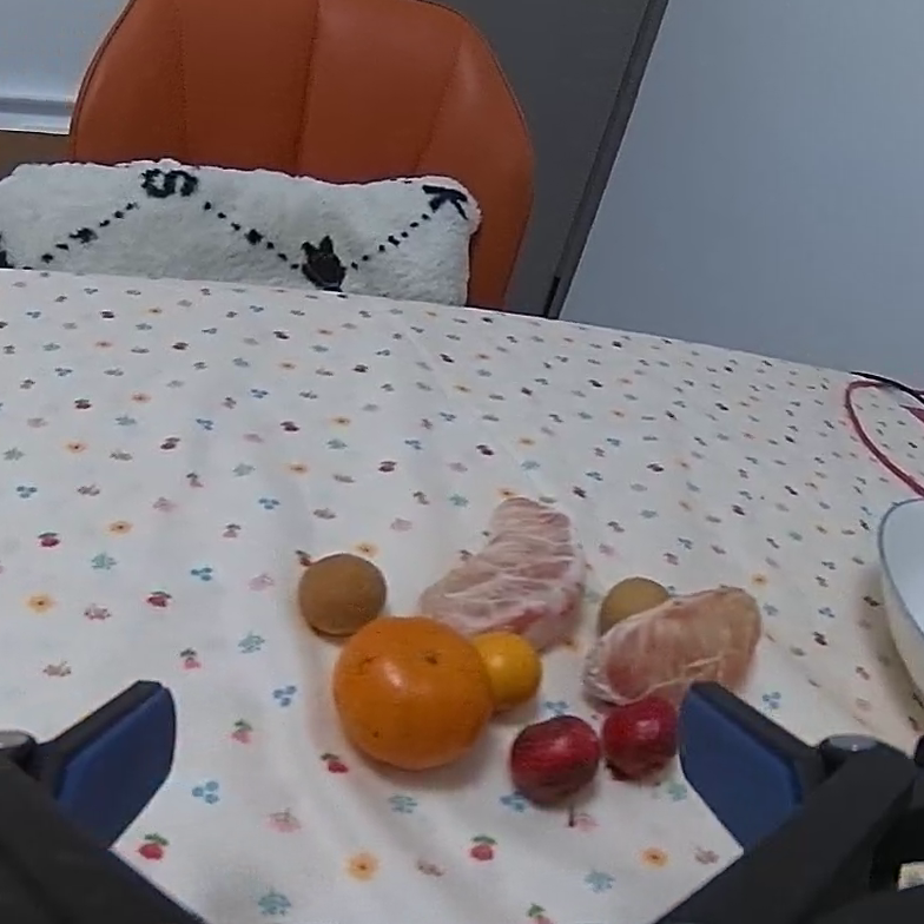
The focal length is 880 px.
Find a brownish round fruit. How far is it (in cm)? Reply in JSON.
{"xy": [340, 589], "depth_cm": 26.4}
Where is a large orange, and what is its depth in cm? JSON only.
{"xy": [413, 690], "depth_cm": 21.9}
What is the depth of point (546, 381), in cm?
47.4
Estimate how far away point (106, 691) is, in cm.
22.7
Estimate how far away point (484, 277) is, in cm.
90.2
